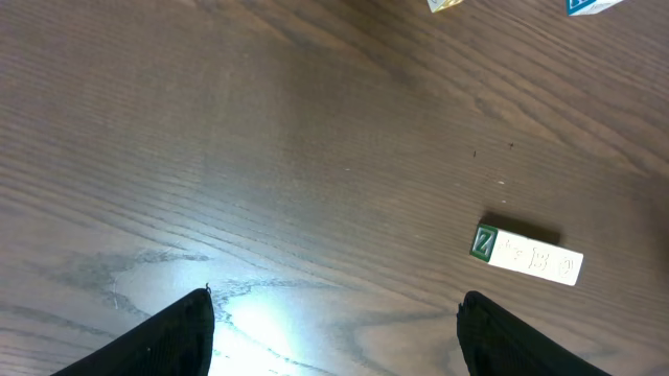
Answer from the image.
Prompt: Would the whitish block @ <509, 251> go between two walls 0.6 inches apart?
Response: no

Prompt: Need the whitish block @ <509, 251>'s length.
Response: 3.7 inches

